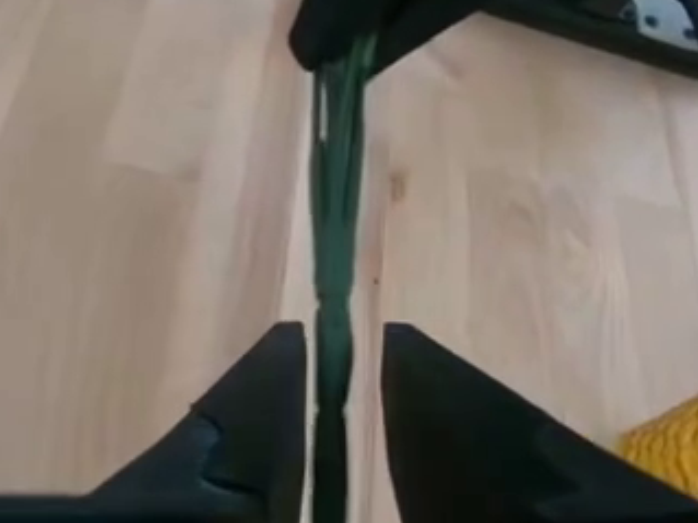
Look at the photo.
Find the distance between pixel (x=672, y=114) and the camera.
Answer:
Somewhere near 0.48 meters.
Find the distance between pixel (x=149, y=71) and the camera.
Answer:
Somewhere near 0.35 meters.
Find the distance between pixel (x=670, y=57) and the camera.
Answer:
Somewhere near 0.49 meters.
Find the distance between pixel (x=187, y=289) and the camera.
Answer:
Somewhere near 0.30 meters.
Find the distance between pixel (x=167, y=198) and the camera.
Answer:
Somewhere near 0.32 meters.
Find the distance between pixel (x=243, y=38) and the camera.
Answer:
Somewhere near 0.38 meters.
